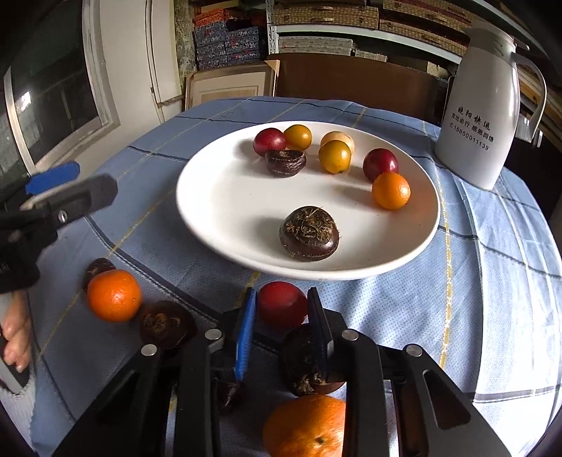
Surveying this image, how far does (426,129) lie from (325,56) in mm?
768

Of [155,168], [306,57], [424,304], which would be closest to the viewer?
[424,304]

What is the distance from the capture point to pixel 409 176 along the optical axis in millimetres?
204

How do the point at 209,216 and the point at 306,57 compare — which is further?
the point at 306,57

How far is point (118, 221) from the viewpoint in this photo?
0.210 metres

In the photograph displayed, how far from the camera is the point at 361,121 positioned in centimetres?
38.3

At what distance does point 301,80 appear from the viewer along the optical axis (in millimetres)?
905

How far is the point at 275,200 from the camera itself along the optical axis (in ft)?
0.675

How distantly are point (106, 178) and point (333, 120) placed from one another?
41.8cm

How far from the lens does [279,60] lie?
85.3 centimetres

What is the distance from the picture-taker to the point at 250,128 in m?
0.267

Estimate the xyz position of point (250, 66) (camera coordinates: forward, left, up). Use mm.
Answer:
(894, 176, 943)

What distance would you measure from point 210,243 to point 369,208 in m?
0.146

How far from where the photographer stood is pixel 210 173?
0.723ft

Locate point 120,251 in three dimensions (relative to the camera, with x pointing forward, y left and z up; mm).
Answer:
(179, 169, -12)

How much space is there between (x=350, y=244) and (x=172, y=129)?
46.0 cm

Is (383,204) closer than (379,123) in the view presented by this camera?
Yes

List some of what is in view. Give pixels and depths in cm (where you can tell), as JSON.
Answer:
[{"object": "plate", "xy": [224, 225], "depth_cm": 17.9}, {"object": "counter", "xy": [492, 316]}]
